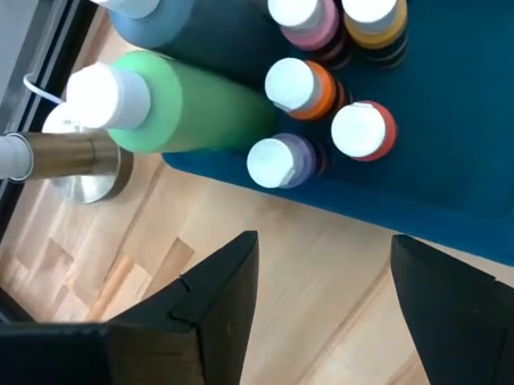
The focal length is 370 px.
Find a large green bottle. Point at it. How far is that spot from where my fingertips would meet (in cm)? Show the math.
Where the fingertips would meet: at (326, 248), depth: about 11.0 cm
Large green bottle: at (168, 107), depth: about 17.1 cm
Ahead = object depth - fingertip depth = 17.1 - 11.0 = 6.1 cm
Right of the fingertips: about -6.7 cm
Down from the fingertips: about -5.5 cm
Straight-line distance = sqrt(ahead^2 + right^2 + down^2) = sqrt(6.1^2 + (-6.7)^2 + (-5.5)^2) = 10.6 cm
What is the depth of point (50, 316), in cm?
40.5
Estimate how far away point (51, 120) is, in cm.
35.5
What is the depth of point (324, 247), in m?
0.302
